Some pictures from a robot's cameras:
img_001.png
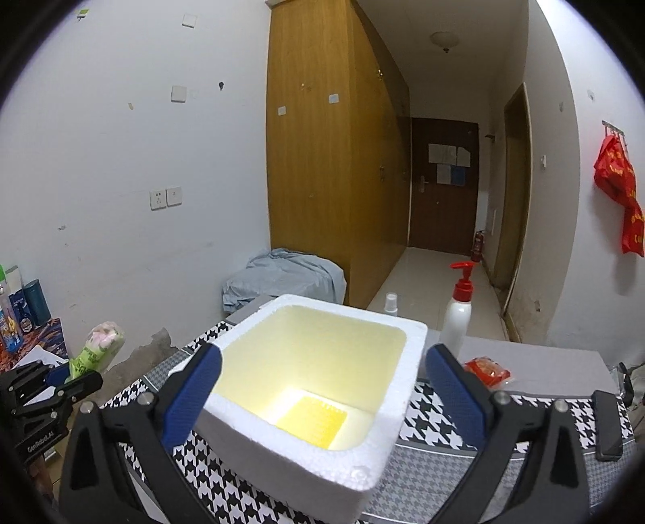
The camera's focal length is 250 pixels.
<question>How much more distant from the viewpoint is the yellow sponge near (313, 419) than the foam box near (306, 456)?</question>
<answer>About 6.4 inches</answer>
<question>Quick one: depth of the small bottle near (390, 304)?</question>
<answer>About 14.5 inches</answer>
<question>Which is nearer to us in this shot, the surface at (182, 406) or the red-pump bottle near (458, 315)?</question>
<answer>The surface at (182, 406)</answer>
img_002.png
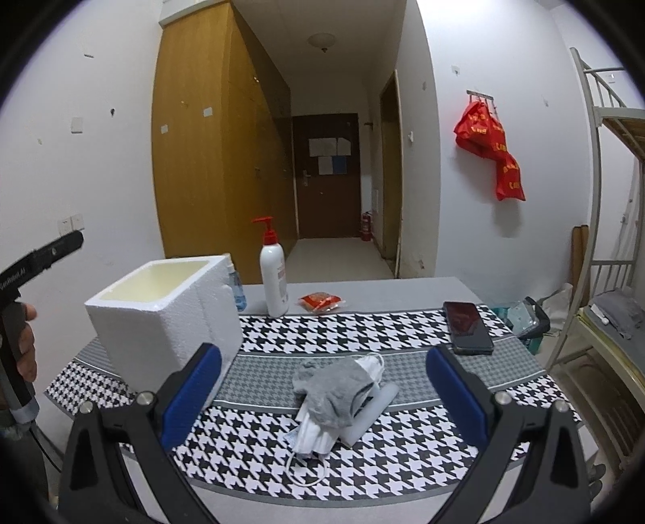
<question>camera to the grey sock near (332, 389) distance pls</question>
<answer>About 9.3 inches</answer>
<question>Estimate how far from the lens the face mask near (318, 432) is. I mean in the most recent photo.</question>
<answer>About 8.3 inches</answer>
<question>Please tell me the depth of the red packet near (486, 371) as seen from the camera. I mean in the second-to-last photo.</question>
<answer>About 12.6 inches</answer>
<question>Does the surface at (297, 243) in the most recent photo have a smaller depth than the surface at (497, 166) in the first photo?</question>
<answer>No</answer>
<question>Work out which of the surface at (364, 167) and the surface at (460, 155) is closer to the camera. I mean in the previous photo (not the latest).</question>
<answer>The surface at (364, 167)</answer>
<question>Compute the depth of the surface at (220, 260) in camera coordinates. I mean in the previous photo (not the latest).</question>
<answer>About 51.9 inches</answer>
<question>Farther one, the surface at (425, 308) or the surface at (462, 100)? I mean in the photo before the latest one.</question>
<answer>The surface at (462, 100)</answer>
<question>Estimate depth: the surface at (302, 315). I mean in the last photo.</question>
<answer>About 19.8 inches</answer>
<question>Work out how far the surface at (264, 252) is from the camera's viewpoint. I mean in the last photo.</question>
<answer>About 17.9 inches</answer>
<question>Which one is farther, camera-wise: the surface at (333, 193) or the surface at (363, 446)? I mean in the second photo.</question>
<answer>The surface at (333, 193)</answer>
